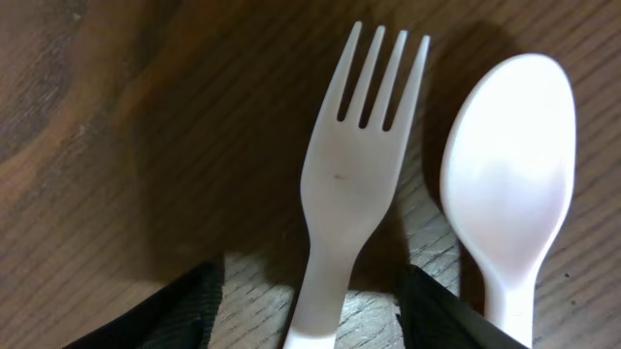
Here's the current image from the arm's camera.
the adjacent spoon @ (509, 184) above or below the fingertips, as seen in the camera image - above
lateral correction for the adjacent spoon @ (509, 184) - right
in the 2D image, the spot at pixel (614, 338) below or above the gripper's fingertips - below
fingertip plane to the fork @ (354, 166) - 1.0 cm
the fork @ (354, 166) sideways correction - 1.3 cm to the right
